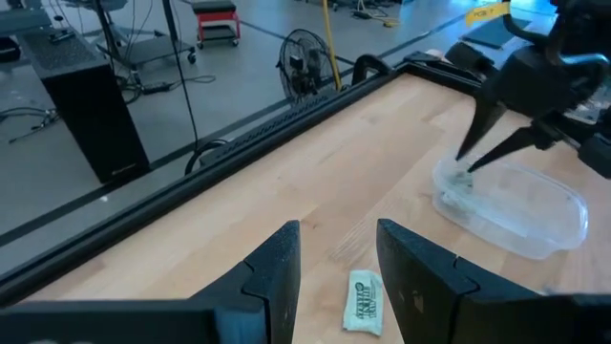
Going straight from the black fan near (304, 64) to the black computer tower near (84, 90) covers 101.6cm.
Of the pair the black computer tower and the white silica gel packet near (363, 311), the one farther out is the black computer tower.
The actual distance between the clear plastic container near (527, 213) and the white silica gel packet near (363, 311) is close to 24.0cm.
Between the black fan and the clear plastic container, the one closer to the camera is the clear plastic container.
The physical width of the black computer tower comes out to 25.0cm.
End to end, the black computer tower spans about 78.9cm.
